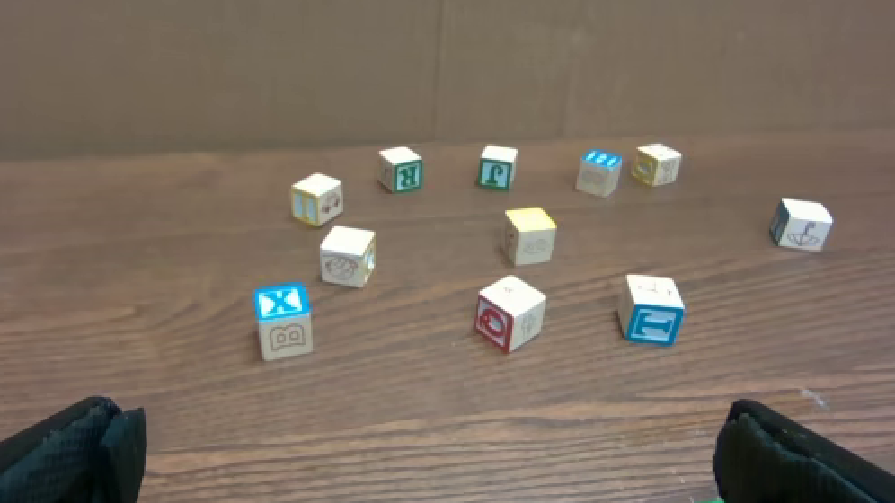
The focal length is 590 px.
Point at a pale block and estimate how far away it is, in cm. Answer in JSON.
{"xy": [347, 245], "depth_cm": 39.4}
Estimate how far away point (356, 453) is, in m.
0.286
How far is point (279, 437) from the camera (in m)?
0.293
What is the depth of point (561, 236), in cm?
47.1
